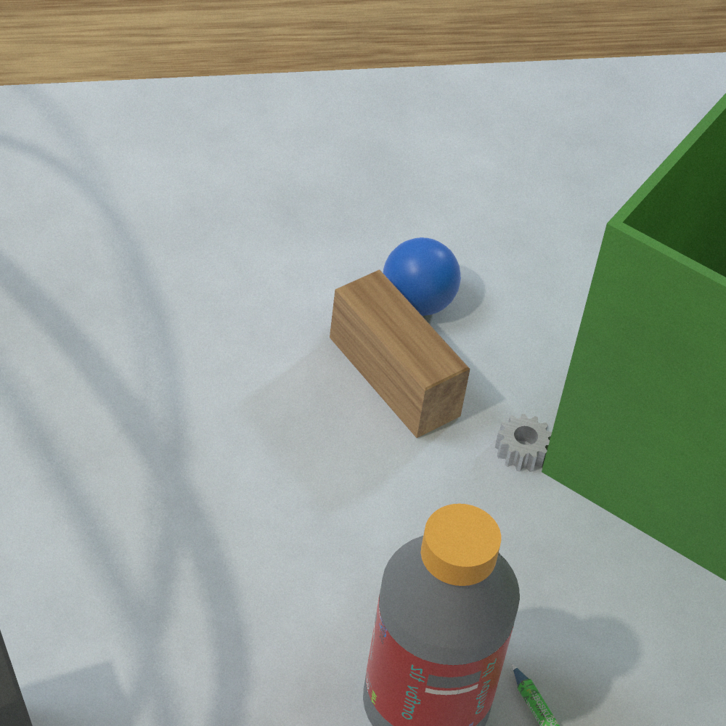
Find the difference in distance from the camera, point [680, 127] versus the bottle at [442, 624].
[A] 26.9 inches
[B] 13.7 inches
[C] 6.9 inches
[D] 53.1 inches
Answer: B
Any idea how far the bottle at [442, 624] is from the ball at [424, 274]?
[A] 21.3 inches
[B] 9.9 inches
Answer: B
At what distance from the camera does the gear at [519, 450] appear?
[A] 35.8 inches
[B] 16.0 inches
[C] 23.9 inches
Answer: A
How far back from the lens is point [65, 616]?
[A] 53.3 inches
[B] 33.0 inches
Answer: B
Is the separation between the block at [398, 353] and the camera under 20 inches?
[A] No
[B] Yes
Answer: A
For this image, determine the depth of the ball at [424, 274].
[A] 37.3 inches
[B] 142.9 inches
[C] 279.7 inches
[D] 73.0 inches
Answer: A
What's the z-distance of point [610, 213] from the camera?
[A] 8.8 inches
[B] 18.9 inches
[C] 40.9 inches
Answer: C
